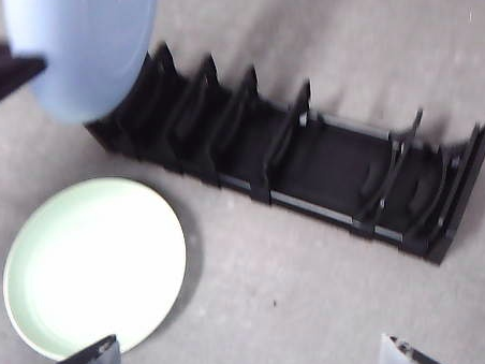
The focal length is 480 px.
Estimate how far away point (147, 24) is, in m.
0.406
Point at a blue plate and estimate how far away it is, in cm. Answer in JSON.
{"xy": [81, 47], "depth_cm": 35.1}
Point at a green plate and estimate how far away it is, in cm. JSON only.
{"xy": [96, 268], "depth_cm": 52.9}
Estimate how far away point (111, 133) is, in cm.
54.7
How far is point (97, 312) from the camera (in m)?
0.512
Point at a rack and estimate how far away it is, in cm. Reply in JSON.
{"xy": [305, 160], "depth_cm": 52.0}
